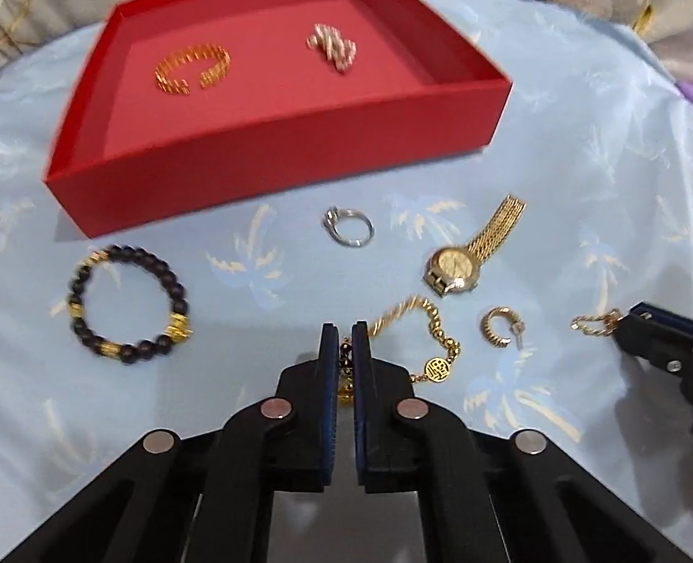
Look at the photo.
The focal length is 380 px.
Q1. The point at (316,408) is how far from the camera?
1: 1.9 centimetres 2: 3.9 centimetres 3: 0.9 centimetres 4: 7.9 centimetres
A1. 4

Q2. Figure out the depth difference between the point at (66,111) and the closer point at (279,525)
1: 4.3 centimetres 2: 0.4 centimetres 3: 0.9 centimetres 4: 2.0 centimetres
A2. 1

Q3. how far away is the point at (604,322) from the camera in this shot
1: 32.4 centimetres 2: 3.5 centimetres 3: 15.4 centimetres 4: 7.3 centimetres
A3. 3

